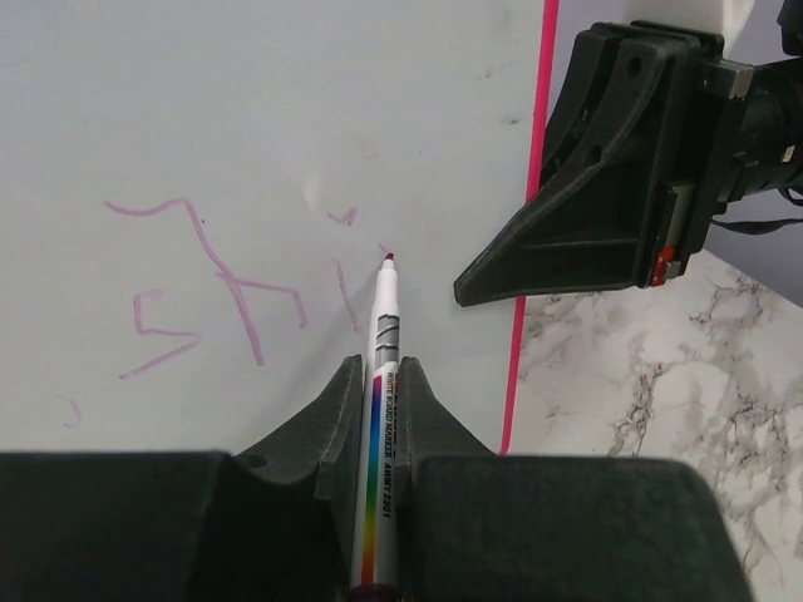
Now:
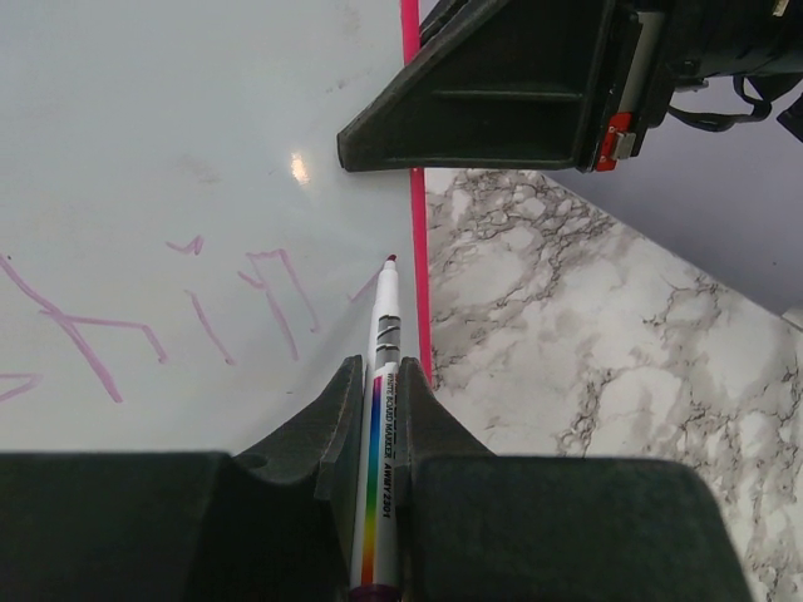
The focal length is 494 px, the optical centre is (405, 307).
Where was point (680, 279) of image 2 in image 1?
[722, 278]
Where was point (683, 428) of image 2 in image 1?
[732, 420]
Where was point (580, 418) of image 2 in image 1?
[635, 408]
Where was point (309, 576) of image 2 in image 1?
on the gripper
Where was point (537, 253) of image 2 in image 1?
hidden
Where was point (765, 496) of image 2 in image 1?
out of view
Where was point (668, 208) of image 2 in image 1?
hidden
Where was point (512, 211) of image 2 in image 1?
hidden
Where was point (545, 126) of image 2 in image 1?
moved
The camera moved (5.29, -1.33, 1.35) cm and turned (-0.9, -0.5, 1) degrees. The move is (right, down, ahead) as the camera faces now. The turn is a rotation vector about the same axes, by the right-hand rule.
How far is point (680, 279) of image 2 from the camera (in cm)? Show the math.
In image 1: (722, 278)
Lens distortion: small
Corrected for the turn = (722, 278) rotated by (0.9, 0.5, -1) degrees = (728, 264)
Parallax in x = 728 - 680 = 48 px
Pixels from centre = 728 - 405 = 323 px
Depth = (focal length * move right - pixels from centre * move ahead) / parallax = (494 * 5.29 - 323 * 1.35) / 48 = (2613.26 - 436.05) / 48 = 2177.21 / 48 = 45.4 cm
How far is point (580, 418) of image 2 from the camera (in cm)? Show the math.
In image 1: (635, 408)
Lens distortion: small
Corrected for the turn = (635, 408) rotated by (0.9, 0.5, -1) degrees = (641, 396)
Parallax in x = 641 - 580 = 61 px
Pixels from centre = 641 - 405 = 236 px
Depth = (focal length * move right - pixels from centre * move ahead) / parallax = (494 * 5.29 - 236 * 1.35) / 61 = (2613.26 - 318.6) / 61 = 2294.66 / 61 = 37.6 cm
